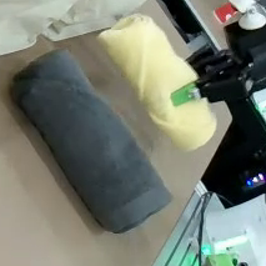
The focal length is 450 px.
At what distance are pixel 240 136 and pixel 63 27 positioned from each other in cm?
161.7

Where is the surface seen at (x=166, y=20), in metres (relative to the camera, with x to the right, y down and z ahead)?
(0.089, -0.281, 1.115)

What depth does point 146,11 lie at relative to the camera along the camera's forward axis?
102.4cm

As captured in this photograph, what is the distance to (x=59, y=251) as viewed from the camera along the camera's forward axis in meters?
0.44

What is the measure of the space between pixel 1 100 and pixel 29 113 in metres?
0.04

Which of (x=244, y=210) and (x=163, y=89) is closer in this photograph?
(x=163, y=89)

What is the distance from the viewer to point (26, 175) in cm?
45.4

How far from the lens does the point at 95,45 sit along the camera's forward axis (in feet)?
2.39

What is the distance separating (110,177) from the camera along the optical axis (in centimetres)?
46.6

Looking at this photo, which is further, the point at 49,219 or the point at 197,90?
the point at 197,90

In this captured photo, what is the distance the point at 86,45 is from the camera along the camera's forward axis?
703mm

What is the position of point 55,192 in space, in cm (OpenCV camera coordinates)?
(-8.2, 6.4, 47.6)

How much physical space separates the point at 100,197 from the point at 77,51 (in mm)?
282

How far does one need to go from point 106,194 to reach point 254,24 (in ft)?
1.09

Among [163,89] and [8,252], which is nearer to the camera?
[8,252]

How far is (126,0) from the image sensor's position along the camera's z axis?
70.5 centimetres

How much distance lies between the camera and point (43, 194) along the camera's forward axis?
0.46m
